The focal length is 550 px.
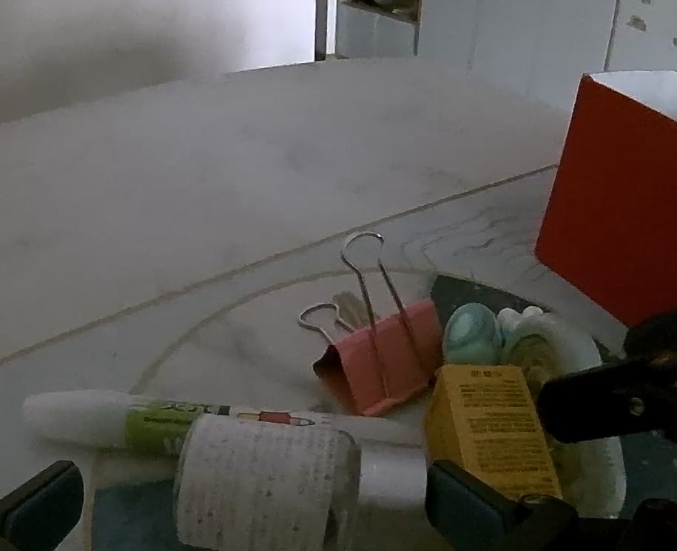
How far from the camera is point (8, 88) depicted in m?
0.840

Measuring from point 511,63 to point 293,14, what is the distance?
3.947 feet

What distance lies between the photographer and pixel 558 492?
0.140 meters

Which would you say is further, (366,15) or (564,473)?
(366,15)

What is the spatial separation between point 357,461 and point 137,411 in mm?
75

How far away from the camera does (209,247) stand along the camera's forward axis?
268 millimetres

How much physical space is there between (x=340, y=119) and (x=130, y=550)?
1.138ft

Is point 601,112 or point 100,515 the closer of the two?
point 100,515

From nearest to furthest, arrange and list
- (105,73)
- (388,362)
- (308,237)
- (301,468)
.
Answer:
(301,468) < (388,362) < (308,237) < (105,73)

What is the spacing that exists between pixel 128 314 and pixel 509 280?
0.599 feet

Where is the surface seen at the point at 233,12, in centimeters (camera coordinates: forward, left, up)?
(107.6, 20.7, 57.0)

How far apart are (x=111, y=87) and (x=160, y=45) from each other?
0.434 feet

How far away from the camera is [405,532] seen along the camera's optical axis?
13.3 centimetres

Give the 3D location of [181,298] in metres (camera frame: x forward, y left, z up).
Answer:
(0.236, 0.069, -0.010)

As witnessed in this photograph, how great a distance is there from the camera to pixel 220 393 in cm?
19.5

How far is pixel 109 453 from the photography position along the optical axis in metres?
0.168

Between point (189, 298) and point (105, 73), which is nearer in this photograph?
point (189, 298)

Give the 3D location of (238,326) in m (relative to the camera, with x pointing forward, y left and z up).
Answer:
(0.225, 0.041, -0.021)

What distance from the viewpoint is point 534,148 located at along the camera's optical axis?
0.414 metres

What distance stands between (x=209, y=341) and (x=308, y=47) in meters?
1.185

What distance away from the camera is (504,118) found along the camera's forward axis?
0.463 metres

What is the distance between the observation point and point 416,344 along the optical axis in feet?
0.670

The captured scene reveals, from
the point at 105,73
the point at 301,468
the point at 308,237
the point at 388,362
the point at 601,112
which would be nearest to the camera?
the point at 301,468
